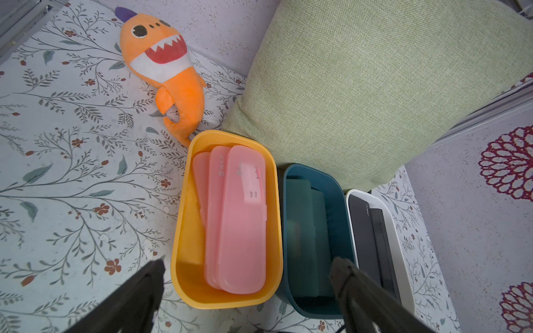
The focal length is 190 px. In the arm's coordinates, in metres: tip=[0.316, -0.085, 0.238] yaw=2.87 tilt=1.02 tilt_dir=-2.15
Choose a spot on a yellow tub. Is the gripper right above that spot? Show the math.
Yellow tub: at (197, 293)
Spot straight below the gripper: (185, 269)
Error right in the image ≈ 0.013 m
Error up in the image ≈ -0.025 m
Image right, in the arm's axes = (cos(yaw), sin(yaw)) = (cos(2.87), sin(2.87)) = (-0.963, 0.268)
Image up, in the arm's axes = (-sin(yaw), cos(yaw)) = (-0.268, -0.963)
Move = error right × image right + error up × image up = 0.013 × (-0.963, 0.268) + (-0.025) × (-0.268, -0.963) = (-0.006, 0.028) m
New position = tip + move = (0.316, -0.085) + (-0.006, 0.028) = (0.310, -0.057) m
Distance to move = √((-0.006)² + 0.028²) = 0.029 m
Lined up (within 0.02 m)? 0.029 ≥ 0.02, so no
